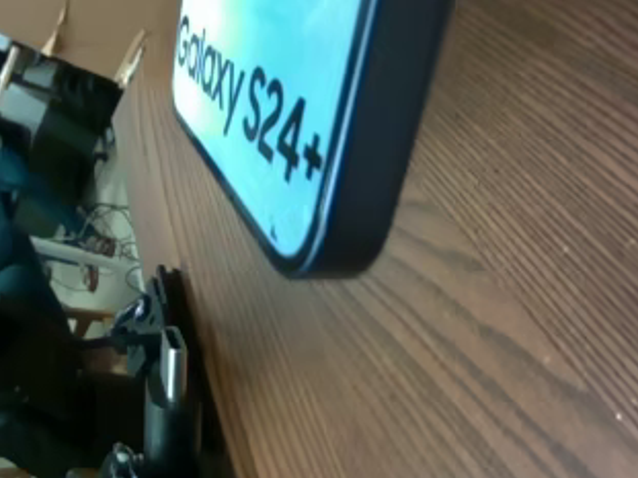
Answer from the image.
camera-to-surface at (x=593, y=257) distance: 26.3 centimetres.
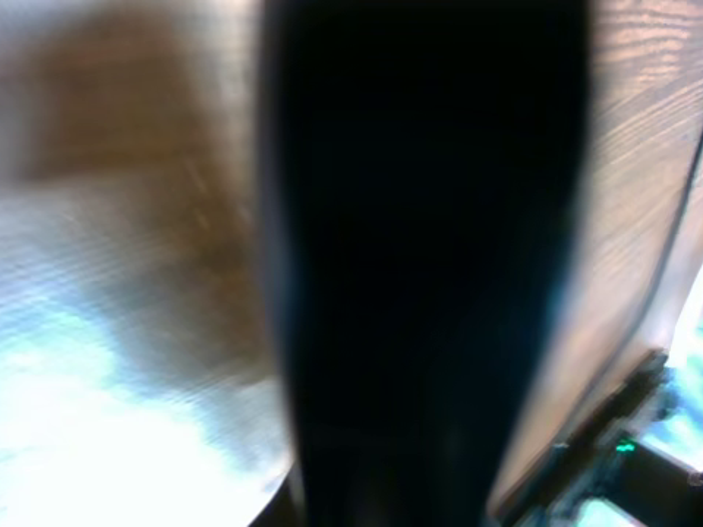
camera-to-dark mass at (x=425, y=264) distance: 20.2 centimetres.
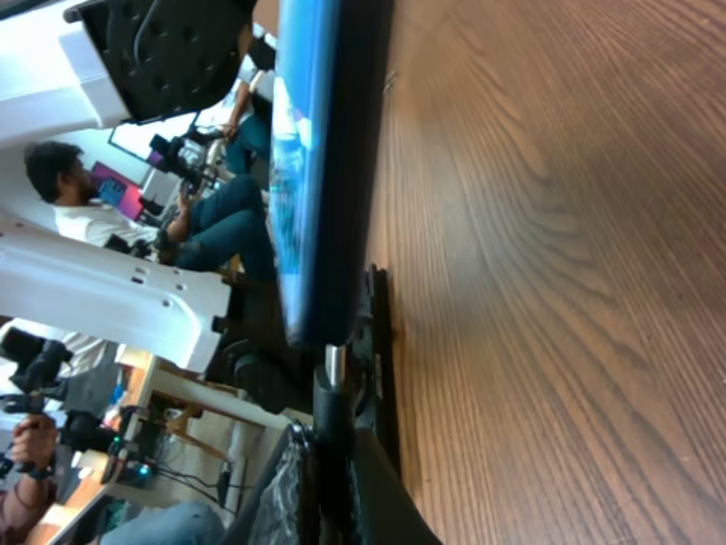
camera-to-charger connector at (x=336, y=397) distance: 8.5 centimetres.
